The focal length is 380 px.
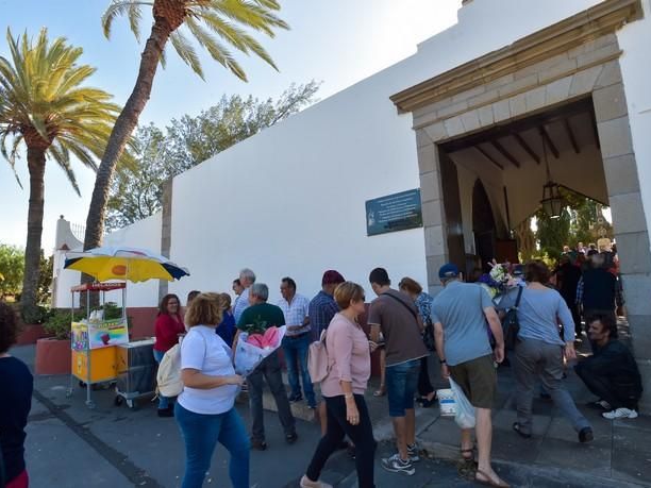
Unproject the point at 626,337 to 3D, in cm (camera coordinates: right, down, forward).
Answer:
(536, 167, 668)

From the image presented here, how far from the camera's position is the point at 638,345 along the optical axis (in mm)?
4153

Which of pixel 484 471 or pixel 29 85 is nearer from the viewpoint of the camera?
pixel 484 471

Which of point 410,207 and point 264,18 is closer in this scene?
point 410,207

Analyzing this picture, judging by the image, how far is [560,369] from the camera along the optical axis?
3.61 metres

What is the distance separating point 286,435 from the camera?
4.15 m

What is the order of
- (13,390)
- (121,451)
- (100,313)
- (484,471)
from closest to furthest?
1. (13,390)
2. (484,471)
3. (121,451)
4. (100,313)

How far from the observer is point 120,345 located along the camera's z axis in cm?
626

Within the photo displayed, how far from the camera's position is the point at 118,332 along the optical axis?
6.56m

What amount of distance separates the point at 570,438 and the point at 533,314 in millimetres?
1205

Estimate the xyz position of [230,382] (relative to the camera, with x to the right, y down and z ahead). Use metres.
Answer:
(-0.64, 0.93, 2.57)

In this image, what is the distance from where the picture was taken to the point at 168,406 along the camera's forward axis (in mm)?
5363

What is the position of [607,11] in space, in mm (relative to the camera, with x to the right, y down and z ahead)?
(3370, -2777, 4473)

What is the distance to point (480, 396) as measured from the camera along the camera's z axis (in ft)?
10.4

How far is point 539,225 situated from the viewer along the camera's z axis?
14.5 metres

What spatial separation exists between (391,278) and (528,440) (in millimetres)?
3061

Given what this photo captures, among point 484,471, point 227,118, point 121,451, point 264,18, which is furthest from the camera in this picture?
point 227,118

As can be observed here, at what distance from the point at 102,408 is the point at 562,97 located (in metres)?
7.86

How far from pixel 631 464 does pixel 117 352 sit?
687 cm

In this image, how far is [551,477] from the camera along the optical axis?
303 cm

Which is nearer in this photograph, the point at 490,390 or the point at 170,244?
the point at 490,390

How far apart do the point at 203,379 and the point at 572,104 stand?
5585 mm

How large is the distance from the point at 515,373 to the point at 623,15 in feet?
14.4
